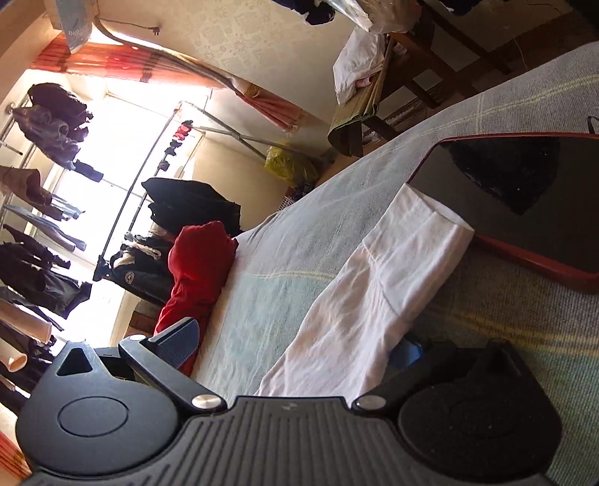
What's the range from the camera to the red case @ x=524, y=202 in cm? 8.9
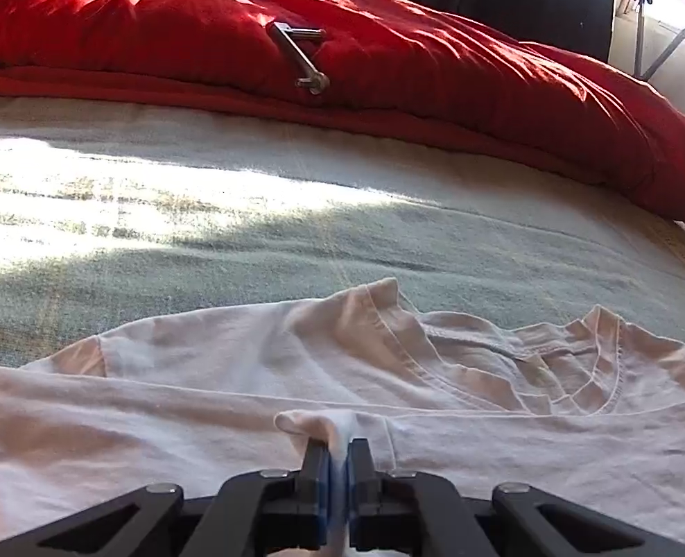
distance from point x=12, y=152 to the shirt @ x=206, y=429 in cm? 29.2
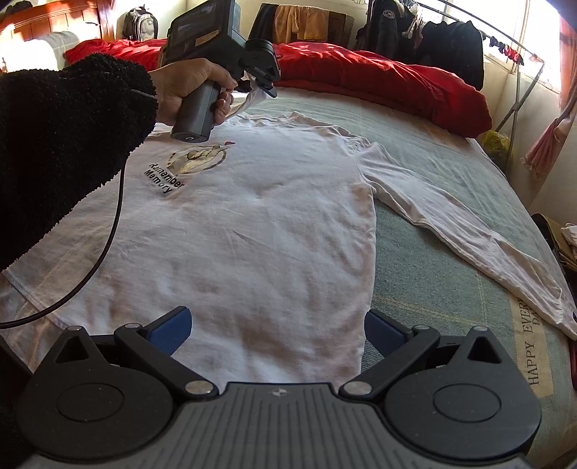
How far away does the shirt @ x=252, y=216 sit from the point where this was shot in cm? 26.3
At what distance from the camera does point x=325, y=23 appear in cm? 128.1
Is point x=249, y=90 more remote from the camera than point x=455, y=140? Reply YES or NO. NO.
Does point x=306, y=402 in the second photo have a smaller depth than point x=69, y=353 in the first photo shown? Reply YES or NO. NO.
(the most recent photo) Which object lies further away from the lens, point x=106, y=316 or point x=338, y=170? point x=338, y=170
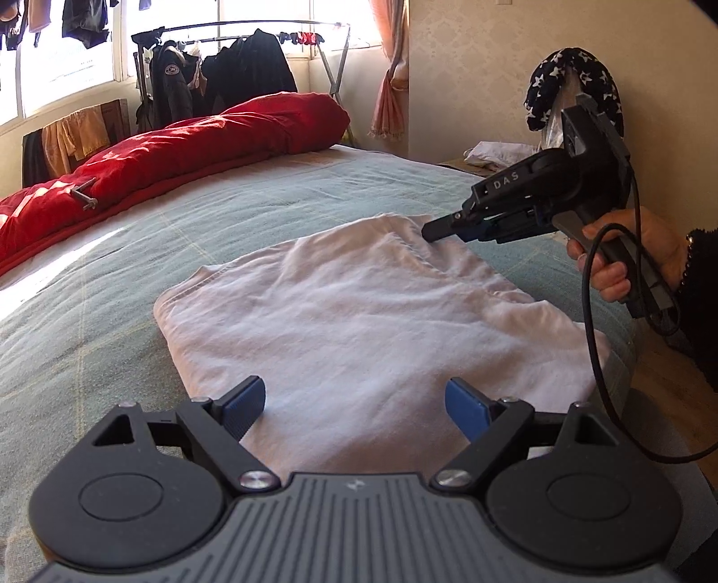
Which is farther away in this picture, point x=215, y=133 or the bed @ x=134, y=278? point x=215, y=133
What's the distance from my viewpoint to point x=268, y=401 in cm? 16.7
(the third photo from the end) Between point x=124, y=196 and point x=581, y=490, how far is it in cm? 30.8
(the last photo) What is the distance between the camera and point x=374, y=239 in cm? 31.1
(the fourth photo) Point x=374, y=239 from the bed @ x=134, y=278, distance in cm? 27.7
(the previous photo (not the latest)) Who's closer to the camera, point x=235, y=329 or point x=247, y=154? point x=235, y=329
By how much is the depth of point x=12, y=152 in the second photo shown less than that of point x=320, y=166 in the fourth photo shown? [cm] 40.0
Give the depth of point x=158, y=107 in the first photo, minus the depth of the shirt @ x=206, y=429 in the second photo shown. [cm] 199.2
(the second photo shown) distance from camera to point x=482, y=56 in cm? 57.4
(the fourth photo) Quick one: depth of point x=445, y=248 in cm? 30.5
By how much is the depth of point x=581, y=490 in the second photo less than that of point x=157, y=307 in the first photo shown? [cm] 162.9
